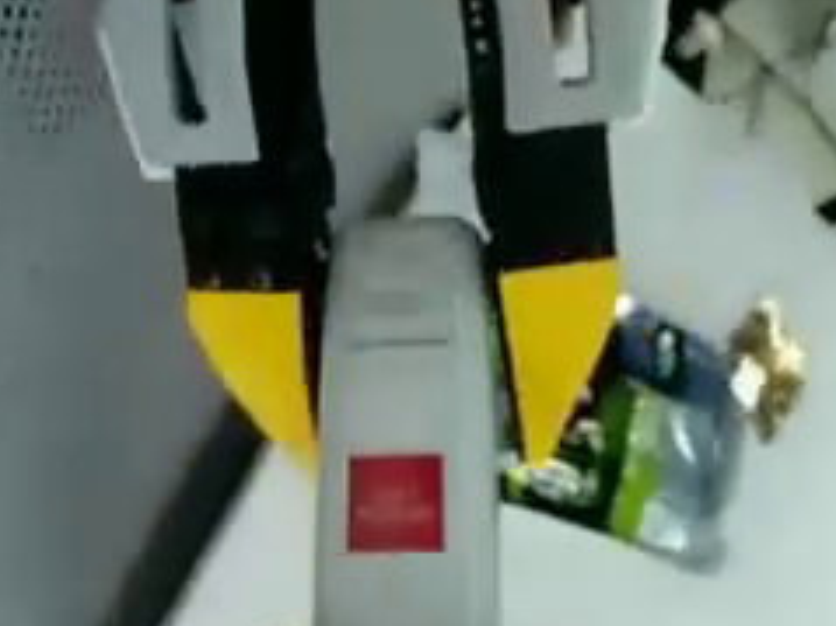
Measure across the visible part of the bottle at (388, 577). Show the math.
Physical size ≈ 2.7 cm
Edges: (316, 577), (498, 577)
Size in pixels = 498 − 316 = 182 px
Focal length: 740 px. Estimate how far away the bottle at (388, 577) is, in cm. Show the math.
Distance from the camera = focal length × physical size / size in pixels = 740 × 2.7 / 182 = 11.0 cm
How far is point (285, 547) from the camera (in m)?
0.247
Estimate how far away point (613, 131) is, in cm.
37.8
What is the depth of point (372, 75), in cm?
32.0
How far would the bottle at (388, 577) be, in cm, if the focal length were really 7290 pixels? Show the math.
Distance from the camera = focal length × physical size / size in pixels = 7290 × 2.7 / 182 = 108.1 cm
